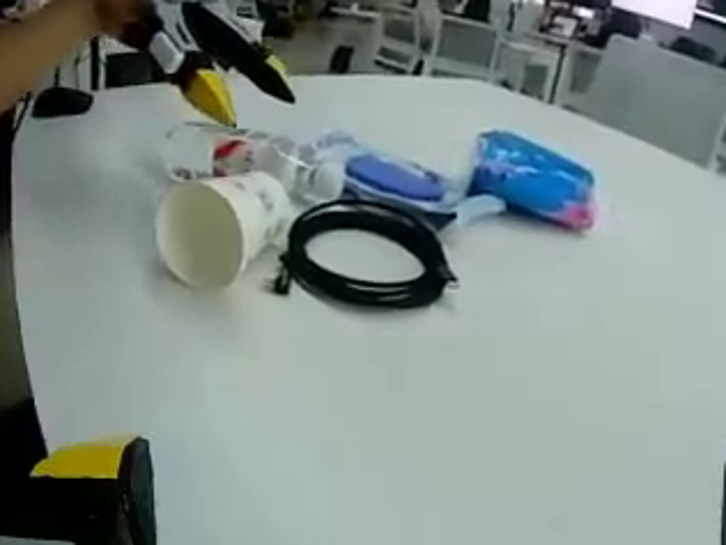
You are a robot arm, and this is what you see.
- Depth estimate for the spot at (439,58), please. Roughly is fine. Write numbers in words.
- two thousand nine hundred seventy-five millimetres
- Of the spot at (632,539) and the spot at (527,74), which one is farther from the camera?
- the spot at (527,74)
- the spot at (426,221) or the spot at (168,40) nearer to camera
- the spot at (168,40)
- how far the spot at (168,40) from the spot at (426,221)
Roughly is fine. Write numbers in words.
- two hundred sixty-six millimetres
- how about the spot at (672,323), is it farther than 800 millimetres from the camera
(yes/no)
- no
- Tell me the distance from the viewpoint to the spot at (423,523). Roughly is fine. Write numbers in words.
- one hundred ninety-one millimetres
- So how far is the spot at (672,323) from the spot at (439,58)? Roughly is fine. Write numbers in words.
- three thousand eighteen millimetres
